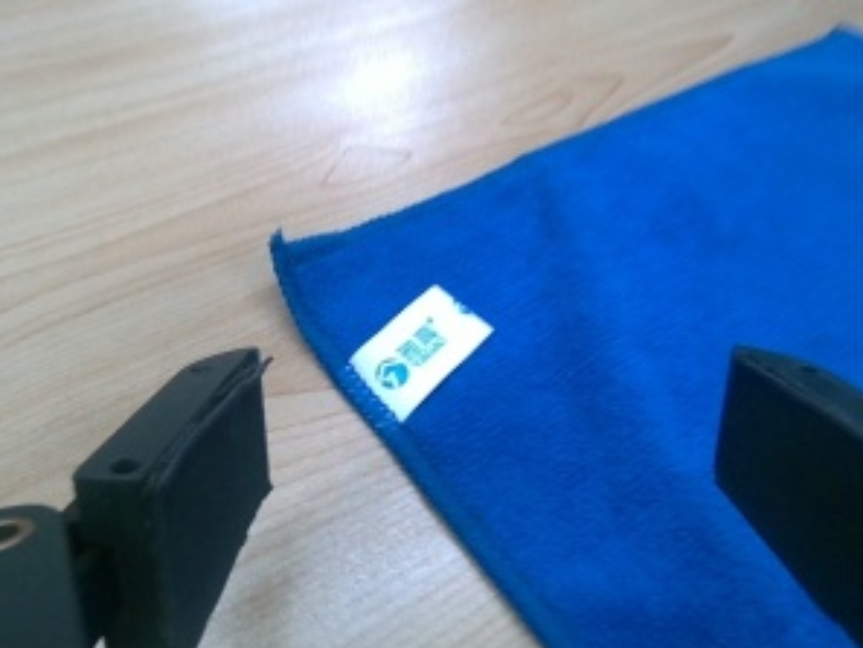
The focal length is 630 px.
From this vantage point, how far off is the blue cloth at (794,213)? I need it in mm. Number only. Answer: 209
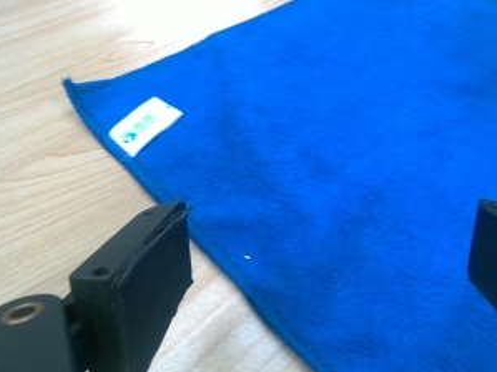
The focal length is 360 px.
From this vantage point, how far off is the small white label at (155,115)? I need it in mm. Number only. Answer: 190
